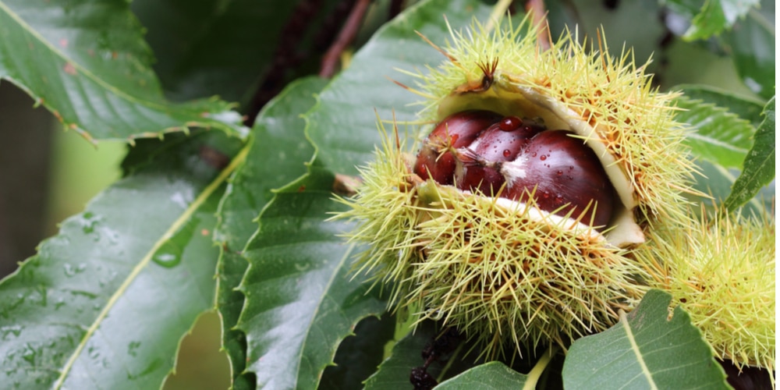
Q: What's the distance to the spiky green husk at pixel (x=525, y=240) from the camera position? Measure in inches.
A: 7.5
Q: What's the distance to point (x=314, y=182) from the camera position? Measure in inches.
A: 9.9
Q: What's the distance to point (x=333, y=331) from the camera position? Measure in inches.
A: 9.2
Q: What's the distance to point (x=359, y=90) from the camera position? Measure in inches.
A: 10.7
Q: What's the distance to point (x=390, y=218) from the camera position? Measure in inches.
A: 7.8
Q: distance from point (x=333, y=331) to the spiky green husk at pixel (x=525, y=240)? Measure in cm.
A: 6.8
